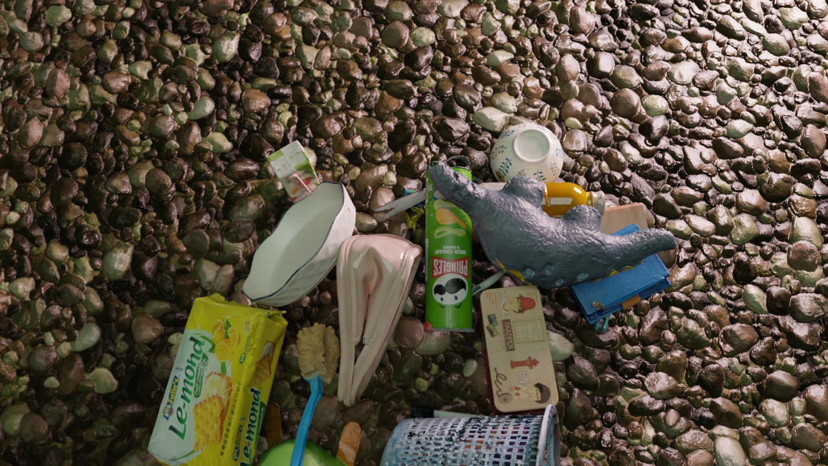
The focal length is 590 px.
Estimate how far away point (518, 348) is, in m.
0.789
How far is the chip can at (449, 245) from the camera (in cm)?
85.3
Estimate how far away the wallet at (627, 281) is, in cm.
85.6
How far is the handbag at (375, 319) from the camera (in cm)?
78.9
